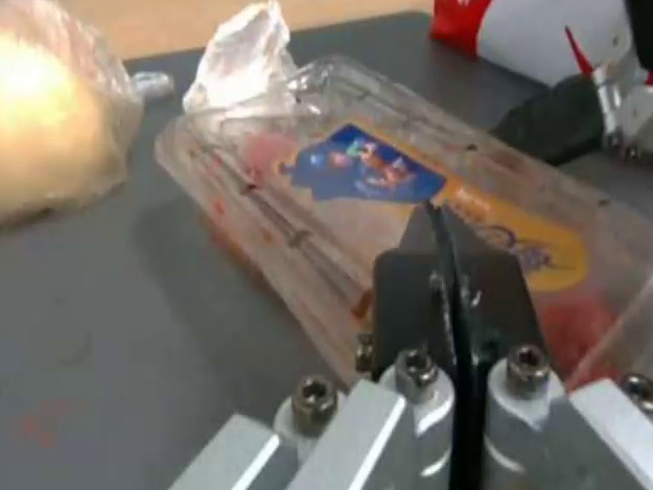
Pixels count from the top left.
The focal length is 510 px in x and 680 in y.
<question>Is the point at 112,87 less than 20cm from the camera?</question>
<answer>no</answer>
<question>Compute the depth of the point at 521,23 in camera coordinates. I need it in cm. Reply in plain English.</question>
<answer>Along the camera's viewing axis, the point at 521,23 is 32cm out.</answer>
<question>Camera-to-point at 253,452 range? I need it in cm. Reply in plain English.</question>
<answer>The point at 253,452 sits 8cm from the camera.</answer>
<question>Next, the distance between the point at 531,362 and the point at 105,294. I need it in cm. Reply in plain English.</question>
<answer>The Euclidean distance from the point at 531,362 to the point at 105,294 measures 17cm.</answer>
<question>How far off is the point at 415,69 from the point at 253,452? I need it in cm. Reply in plain English.</question>
<answer>Taking depth into account, the point at 253,452 and the point at 415,69 are 33cm apart.</answer>
<question>Report the depth difference of the point at 428,241 with respect to the point at 531,362. I need it in cm. Reply in plain English.</question>
<answer>The range offset of the point at 428,241 beyond the point at 531,362 is 4cm.</answer>
<question>The point at 105,294 or the point at 415,69: which one is farther away from the camera? Reply in plain English.</question>
<answer>When the point at 105,294 and the point at 415,69 are compared by camera distance, the farther is the point at 415,69.</answer>
<question>Any idea how far the point at 428,241 is from the point at 112,87? I need it in cm. Reply in plain English.</question>
<answer>The point at 428,241 and the point at 112,87 sit about 19cm from each other.</answer>
